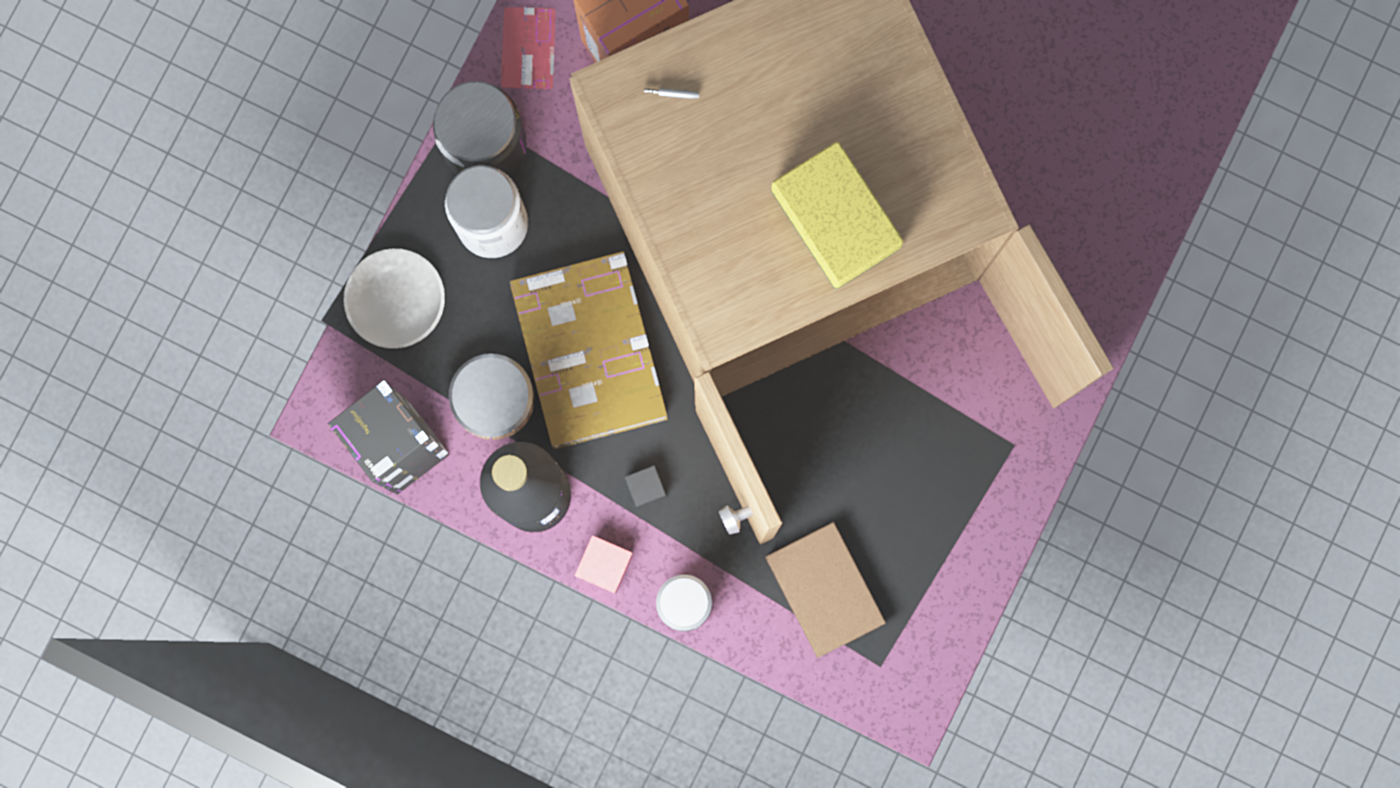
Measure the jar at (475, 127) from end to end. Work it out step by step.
Real size ≈ 9.0 cm
Opposite edges: (433, 126), (524, 130)
Size in the image = √((524 − 433)² + (130 − 126)²) = 91 px
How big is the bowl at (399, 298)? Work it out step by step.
Real size ≈ 10.1 cm
Opposite edges: (344, 298), (443, 298)
Size in the image = 443 − 344 = 99 px
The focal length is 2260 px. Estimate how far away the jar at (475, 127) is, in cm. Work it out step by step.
Distance = focal length × real size / size in the image = 2260 × 9.0 / 91 = 223.5 cm
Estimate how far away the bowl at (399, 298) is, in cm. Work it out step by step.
Distance = focal length × real size / size in the image = 2260 × 10.1 / 99 = 230.6 cm
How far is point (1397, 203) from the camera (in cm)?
298.8
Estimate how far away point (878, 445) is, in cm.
232.1
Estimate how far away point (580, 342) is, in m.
2.30
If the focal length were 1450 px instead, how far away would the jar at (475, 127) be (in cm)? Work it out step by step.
Distance = focal length × real size / size in the image = 1450 × 9.0 / 91 = 143.4 cm
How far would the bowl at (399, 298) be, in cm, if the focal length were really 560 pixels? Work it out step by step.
Distance = focal length × real size / size in the image = 560 × 10.1 / 99 = 57.1 cm
